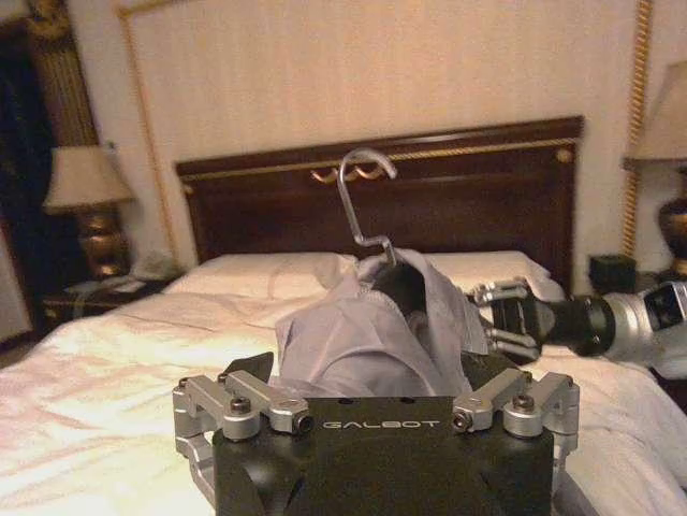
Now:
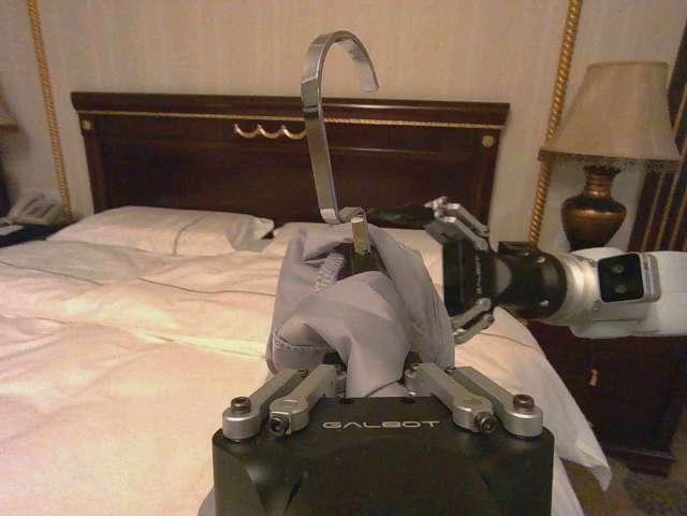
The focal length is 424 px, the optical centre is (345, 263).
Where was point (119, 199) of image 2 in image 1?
[219, 250]
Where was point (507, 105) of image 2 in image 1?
[579, 118]
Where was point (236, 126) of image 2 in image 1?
[315, 173]
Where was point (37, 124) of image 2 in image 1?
[148, 193]
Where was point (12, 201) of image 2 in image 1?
[132, 261]
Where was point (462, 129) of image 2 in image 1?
[535, 148]
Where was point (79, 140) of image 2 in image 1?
[183, 203]
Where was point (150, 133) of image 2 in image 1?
[240, 189]
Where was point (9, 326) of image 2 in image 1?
[147, 372]
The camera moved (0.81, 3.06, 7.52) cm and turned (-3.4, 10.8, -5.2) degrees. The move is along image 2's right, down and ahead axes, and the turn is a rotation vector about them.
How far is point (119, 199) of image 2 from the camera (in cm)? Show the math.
Match in image 1: (219, 250)
Lens distortion: small
With the camera's turn undone = (219, 250) rotated by (3.4, -10.8, 5.2) degrees = (128, 206)
Parallax in x = 128 - 119 = 9 px, too small to triangulate
Depth by eye ~ 212.2 cm
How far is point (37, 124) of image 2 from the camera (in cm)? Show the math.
Match in image 1: (148, 193)
Lens distortion: small
With the camera's turn undone = (148, 193) rotated by (3.4, -10.8, 5.2) degrees = (46, 133)
Parallax in x = 46 - 37 = 9 px, too small to triangulate
Depth by eye ~ 213.5 cm
